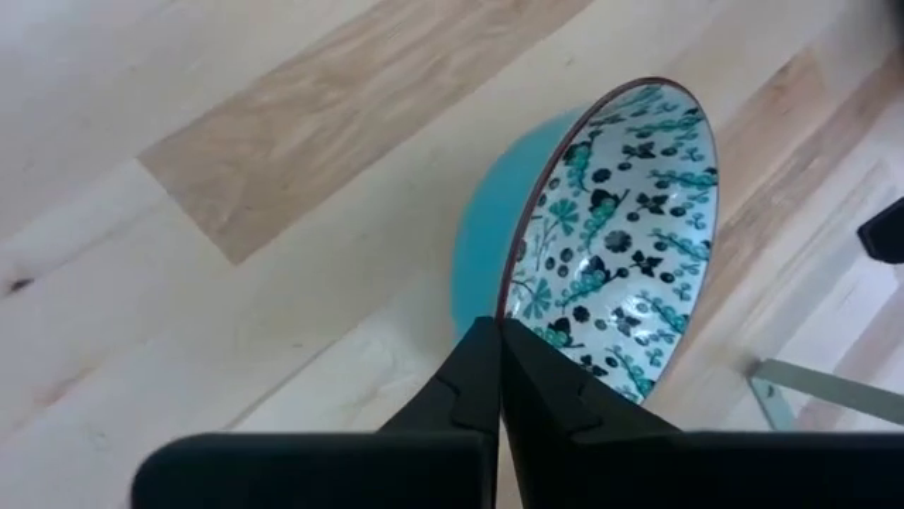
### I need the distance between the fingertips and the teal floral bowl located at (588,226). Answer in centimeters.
8.6 centimetres

